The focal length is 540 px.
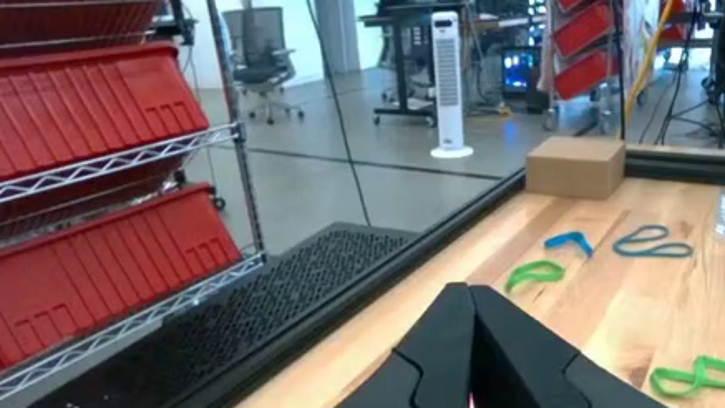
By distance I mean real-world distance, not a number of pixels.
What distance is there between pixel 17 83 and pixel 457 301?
1177 millimetres

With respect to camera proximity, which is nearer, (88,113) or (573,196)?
(573,196)

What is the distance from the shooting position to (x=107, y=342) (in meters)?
1.134

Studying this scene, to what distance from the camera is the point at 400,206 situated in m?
2.856

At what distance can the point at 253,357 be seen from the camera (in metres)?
0.392

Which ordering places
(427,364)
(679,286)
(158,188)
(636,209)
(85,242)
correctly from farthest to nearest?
1. (158,188)
2. (85,242)
3. (636,209)
4. (679,286)
5. (427,364)

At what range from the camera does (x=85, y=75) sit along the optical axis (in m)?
1.138

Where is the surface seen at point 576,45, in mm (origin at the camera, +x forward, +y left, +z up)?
(3597, -1480, 1098)

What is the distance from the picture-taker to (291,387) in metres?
0.377

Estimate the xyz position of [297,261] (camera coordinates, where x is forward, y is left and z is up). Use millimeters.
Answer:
(937, 108, -98)

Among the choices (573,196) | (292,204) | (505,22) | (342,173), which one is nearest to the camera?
(573,196)

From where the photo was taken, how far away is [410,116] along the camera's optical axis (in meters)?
4.842

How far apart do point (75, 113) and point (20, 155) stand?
131mm

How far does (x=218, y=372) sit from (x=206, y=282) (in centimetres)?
98.5

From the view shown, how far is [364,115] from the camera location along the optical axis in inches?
199.26

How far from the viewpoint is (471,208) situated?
61.8 cm

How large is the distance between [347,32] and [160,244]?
13.594ft

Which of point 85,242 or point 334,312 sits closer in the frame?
point 334,312

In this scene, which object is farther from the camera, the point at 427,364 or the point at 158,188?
the point at 158,188

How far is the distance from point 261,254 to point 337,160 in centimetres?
255.3

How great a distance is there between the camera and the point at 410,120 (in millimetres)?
4852

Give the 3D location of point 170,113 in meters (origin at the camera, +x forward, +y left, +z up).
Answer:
(1.217, 0.411, 0.194)

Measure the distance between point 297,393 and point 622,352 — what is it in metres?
0.230
